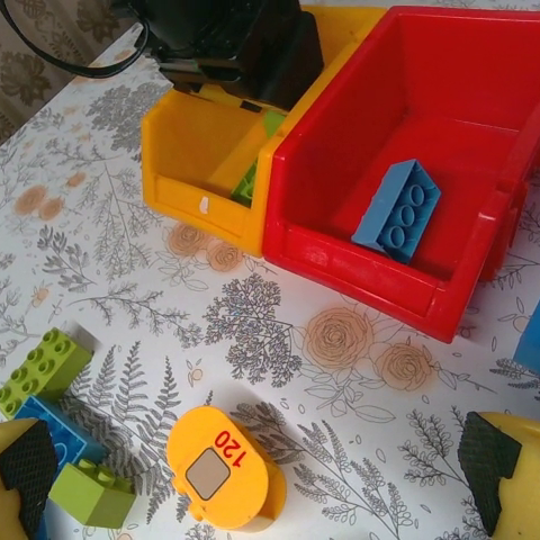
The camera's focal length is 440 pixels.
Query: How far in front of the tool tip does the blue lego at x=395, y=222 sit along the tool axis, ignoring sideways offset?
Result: approx. 17.5 cm
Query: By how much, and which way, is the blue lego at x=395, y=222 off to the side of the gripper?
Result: right 8.5 cm
